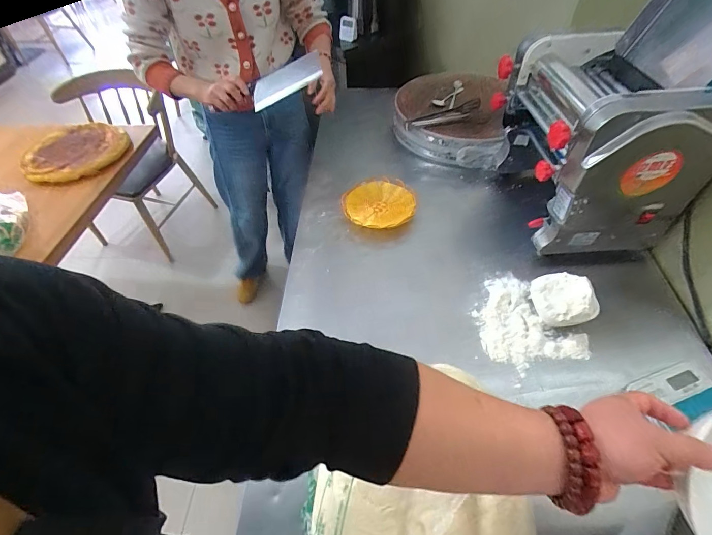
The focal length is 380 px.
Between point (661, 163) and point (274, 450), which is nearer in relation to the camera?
point (274, 450)

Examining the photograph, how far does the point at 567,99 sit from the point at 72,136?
1.372 metres

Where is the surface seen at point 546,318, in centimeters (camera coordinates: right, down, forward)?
(35.0, 9.3, 70.1)

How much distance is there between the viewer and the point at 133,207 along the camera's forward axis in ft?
5.289

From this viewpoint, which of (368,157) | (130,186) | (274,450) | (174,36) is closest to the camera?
(274,450)

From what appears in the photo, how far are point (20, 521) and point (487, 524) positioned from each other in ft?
1.511

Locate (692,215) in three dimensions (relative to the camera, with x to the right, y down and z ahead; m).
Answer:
(0.646, -0.099, 0.735)

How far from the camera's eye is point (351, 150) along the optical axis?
1.337 meters

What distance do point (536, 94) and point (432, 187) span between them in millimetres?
376

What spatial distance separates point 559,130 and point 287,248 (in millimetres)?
1193

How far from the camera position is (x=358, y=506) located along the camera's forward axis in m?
0.461

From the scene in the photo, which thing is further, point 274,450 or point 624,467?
point 624,467

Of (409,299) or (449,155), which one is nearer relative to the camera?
(409,299)

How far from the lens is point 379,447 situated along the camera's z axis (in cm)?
30.4

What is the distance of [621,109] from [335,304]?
59.2 centimetres

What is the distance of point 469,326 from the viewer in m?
0.754

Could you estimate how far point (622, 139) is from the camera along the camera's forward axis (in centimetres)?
58.5

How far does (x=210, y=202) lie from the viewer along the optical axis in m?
2.096

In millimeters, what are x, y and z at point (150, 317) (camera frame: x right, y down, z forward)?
(-137, 33, 254)

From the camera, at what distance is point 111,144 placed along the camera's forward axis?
3.826ft

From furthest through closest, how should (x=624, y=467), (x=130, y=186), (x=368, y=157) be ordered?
(x=130, y=186) → (x=368, y=157) → (x=624, y=467)

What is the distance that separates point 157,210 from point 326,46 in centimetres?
143.5

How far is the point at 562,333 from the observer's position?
0.733m
